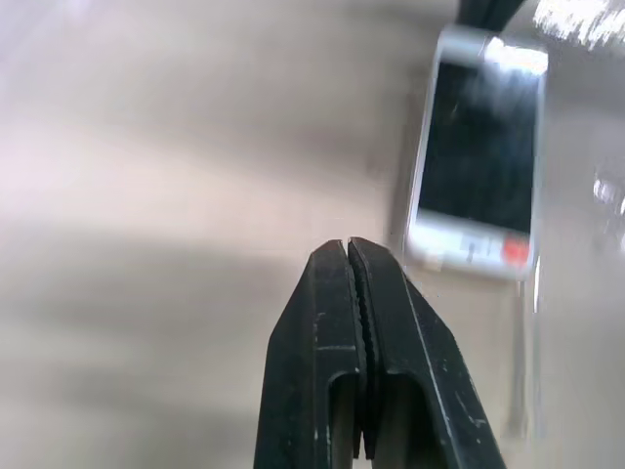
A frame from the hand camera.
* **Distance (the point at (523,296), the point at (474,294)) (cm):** 2.0
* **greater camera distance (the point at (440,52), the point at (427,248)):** point at (440,52)
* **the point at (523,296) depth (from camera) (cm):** 14.7
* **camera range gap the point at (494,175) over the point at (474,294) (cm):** 2.4
